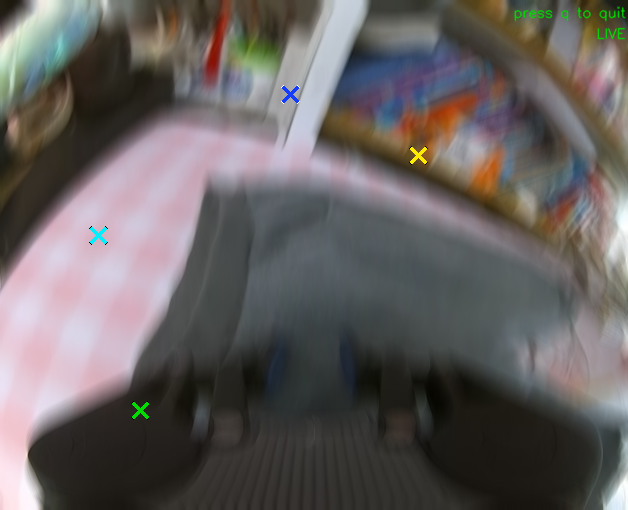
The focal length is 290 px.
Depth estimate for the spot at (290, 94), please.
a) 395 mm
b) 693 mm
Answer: a)
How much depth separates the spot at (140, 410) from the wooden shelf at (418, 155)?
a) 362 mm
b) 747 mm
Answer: a)
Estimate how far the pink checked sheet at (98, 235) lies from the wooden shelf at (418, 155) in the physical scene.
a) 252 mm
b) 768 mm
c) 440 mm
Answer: c)
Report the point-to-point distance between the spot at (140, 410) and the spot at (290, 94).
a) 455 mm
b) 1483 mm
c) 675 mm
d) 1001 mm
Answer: a)
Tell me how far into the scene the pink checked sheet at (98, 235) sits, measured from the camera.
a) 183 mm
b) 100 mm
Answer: a)
